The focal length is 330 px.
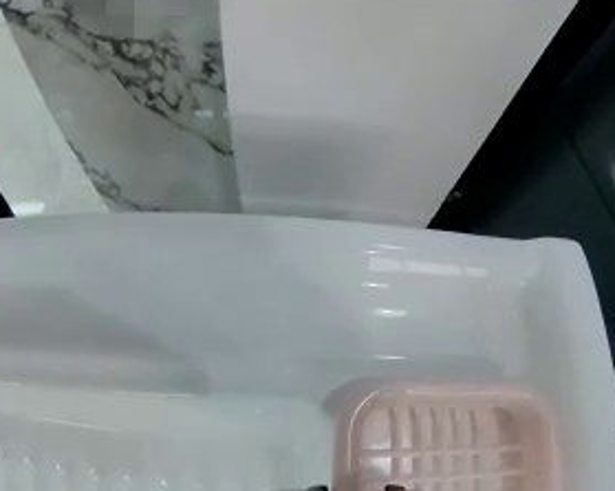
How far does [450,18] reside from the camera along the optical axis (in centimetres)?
21.2

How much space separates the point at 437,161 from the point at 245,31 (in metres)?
0.214

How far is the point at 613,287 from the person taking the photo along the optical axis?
192 mm

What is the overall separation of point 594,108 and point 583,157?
0.041m

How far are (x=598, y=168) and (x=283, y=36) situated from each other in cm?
26.0

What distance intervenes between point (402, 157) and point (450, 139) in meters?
0.051

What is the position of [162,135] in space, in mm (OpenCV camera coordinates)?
(-286, -222, 655)

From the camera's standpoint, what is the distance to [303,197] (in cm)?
39.7

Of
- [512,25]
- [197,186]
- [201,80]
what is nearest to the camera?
[512,25]

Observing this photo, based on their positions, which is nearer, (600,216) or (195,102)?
(600,216)

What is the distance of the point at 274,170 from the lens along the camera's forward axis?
362mm

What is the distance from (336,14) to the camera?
0.728 feet

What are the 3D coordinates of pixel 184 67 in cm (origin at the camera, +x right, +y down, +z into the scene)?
(-20.4, -29.6, 53.4)

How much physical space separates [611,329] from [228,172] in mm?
721

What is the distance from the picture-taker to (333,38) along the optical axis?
238 millimetres

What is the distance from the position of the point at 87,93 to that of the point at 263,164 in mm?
462

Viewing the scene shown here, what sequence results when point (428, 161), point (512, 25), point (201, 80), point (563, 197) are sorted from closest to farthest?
point (512, 25), point (563, 197), point (428, 161), point (201, 80)

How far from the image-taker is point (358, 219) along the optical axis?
16.82 inches

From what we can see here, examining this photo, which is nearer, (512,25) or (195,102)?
(512,25)

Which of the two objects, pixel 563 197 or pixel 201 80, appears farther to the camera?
pixel 201 80

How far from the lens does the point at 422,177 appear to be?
35.4cm

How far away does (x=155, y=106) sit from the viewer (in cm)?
59.9

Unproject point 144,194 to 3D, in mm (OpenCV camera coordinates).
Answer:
(-398, -133, 810)
